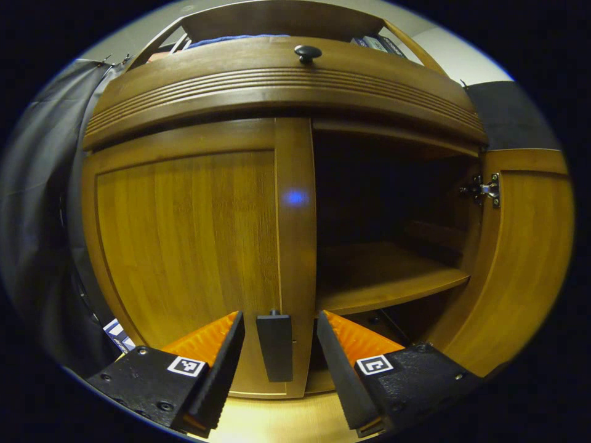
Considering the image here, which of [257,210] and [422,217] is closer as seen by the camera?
[257,210]

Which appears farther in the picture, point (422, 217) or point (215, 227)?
point (422, 217)

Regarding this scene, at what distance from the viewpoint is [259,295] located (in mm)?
169

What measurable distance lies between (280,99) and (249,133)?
0.136 feet

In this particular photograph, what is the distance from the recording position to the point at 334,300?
200 mm

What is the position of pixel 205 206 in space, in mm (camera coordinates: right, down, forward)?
(-74, -14, 149)

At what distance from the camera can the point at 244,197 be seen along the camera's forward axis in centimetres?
15.3

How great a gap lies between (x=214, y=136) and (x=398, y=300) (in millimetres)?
265

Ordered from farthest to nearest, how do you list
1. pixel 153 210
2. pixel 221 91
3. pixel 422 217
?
pixel 422 217 → pixel 153 210 → pixel 221 91

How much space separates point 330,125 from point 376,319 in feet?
1.836

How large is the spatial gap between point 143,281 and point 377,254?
1.237 ft

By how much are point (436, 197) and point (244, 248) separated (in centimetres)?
33.5

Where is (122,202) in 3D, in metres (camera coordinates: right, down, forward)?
(-0.168, -0.022, 0.137)

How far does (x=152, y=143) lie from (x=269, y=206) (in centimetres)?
12.9

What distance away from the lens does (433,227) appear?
0.302 metres

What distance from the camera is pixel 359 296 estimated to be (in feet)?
0.669

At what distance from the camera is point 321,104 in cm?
13.4

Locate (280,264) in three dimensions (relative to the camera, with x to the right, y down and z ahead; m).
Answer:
(-0.013, 0.042, 0.164)

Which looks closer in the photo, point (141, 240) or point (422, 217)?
point (141, 240)

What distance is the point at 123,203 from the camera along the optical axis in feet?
0.451

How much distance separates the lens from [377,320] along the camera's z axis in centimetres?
46.2

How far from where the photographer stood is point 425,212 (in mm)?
324

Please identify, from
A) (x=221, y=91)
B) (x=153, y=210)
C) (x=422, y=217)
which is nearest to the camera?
(x=221, y=91)
